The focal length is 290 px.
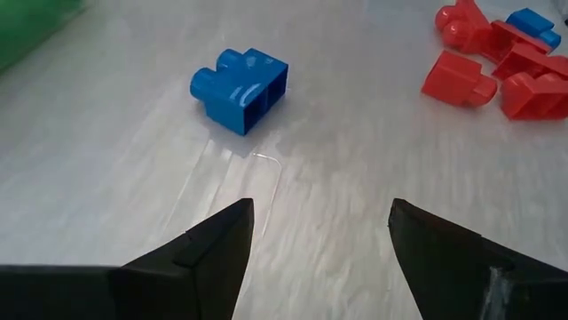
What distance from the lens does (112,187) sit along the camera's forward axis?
0.615ft

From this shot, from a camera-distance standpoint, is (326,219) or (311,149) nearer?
(326,219)

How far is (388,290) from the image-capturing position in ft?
0.558

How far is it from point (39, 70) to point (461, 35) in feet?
1.337

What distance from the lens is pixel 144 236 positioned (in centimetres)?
17.2

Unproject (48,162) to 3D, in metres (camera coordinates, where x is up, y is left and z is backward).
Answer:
(0.001, 0.161, -0.192)

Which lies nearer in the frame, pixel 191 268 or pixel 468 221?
pixel 191 268

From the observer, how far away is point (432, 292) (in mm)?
77

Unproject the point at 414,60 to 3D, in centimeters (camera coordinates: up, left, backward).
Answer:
(10.9, -13.7, -30.5)

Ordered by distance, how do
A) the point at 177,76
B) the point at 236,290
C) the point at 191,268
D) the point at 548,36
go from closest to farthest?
1. the point at 191,268
2. the point at 236,290
3. the point at 177,76
4. the point at 548,36

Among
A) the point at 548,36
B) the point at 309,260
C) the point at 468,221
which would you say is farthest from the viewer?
the point at 548,36

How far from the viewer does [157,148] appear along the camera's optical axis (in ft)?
0.683

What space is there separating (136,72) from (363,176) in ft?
0.696

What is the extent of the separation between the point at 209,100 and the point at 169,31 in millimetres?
130

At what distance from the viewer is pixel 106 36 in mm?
272

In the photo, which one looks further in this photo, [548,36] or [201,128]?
[548,36]

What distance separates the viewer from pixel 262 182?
0.202 meters

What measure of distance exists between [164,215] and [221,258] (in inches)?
4.83

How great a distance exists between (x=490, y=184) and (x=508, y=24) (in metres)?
0.206

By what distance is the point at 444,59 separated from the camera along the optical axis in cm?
25.9

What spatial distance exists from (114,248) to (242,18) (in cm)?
26.3

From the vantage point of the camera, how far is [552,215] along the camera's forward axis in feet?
0.701

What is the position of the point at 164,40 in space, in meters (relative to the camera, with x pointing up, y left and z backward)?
(0.120, 0.119, -0.279)
